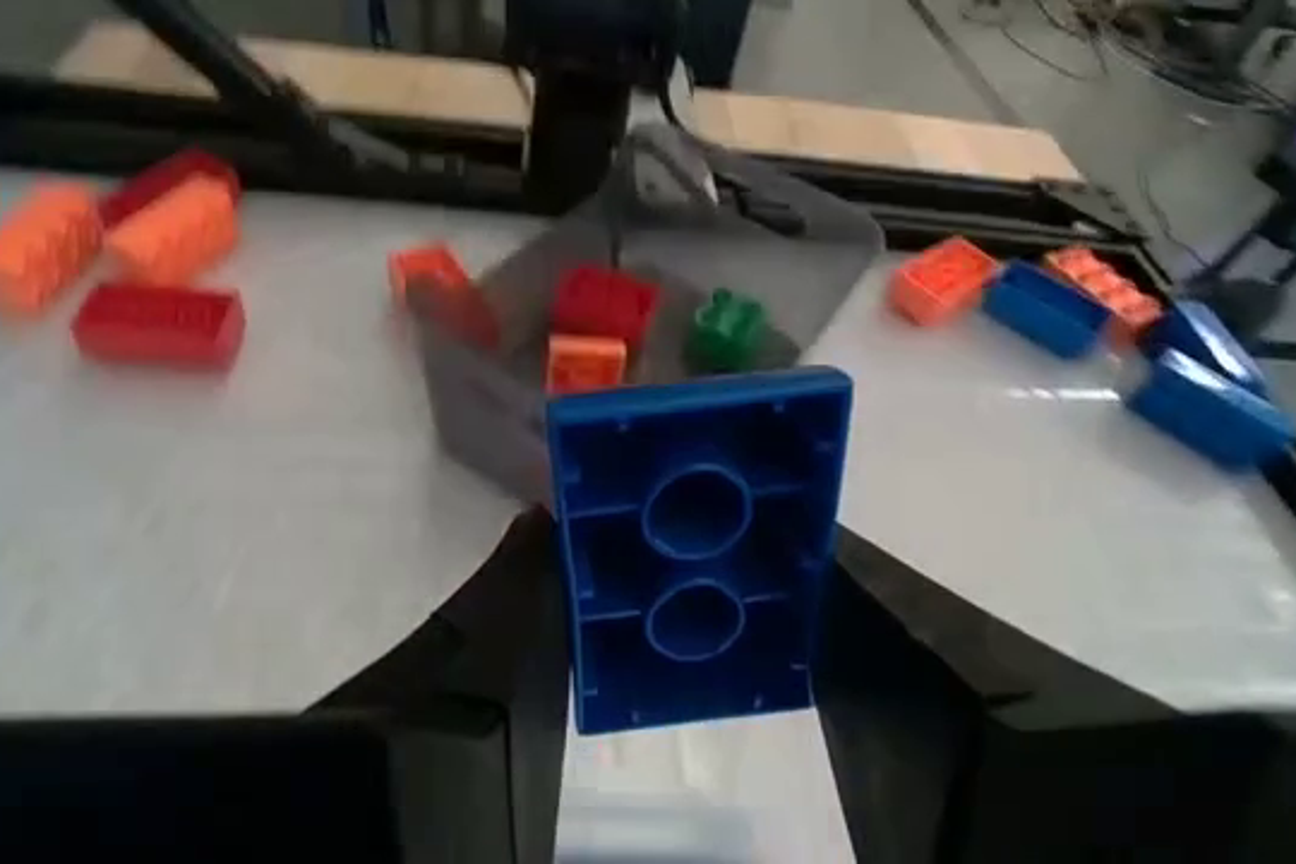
[INFO] true length of the small blue block @ (x=1033, y=301): 0.06 m
[INFO] the small blue block @ (x=1033, y=301) - width: 0.04 m
[INFO] the red block @ (x=142, y=322) - width: 0.03 m
[INFO] point-to-point distance the red block @ (x=142, y=322)–the small blue block @ (x=1033, y=301): 0.47 m
